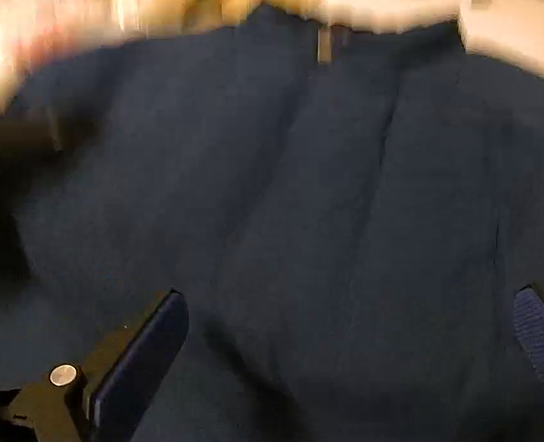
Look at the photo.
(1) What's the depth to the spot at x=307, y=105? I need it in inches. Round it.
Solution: About 9 in
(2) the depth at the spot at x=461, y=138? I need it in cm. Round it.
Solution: About 20 cm
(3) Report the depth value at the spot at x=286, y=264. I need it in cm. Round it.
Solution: About 17 cm
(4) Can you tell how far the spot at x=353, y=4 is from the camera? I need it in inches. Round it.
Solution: About 27 in
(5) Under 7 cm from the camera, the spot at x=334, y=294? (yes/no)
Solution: No
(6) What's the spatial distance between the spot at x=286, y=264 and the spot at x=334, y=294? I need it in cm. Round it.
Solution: About 3 cm
